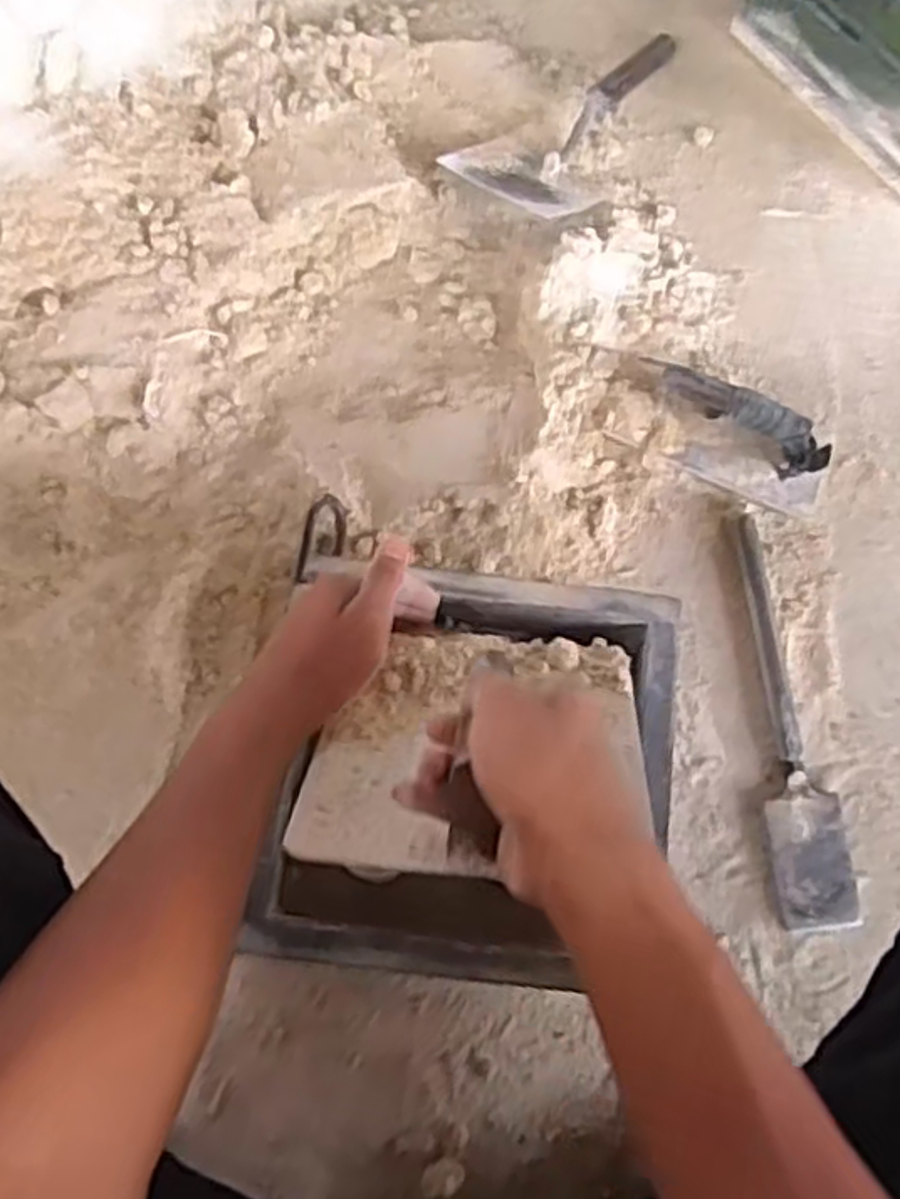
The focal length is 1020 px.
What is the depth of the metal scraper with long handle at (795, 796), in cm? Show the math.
Endpoints: (750, 513), (822, 932)
Actual span ≈ 31.3 cm
Span in the image = √((822 - 750)² + (932 - 513)²) = 425 px
Distance from the camera = focal length × actual span / span in the image = 1020 × 31.3 / 425 = 75.1 cm
